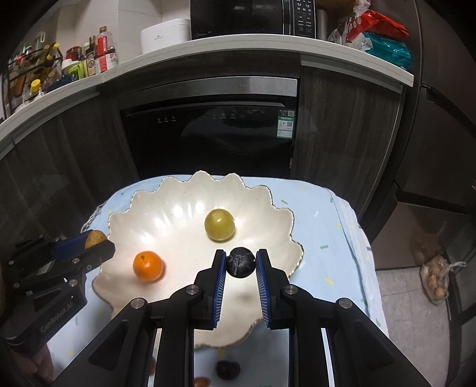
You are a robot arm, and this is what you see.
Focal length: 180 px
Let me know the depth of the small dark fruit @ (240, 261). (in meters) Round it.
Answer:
It's roughly 0.12 meters from the lens.
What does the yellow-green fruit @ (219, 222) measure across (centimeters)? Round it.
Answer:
Looks like 4 centimeters.
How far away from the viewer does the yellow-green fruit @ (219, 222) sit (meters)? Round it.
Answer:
0.26 meters.
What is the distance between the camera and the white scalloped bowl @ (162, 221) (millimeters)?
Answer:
301 millimeters.
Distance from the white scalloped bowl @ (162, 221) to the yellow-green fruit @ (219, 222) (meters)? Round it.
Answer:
0.11 meters
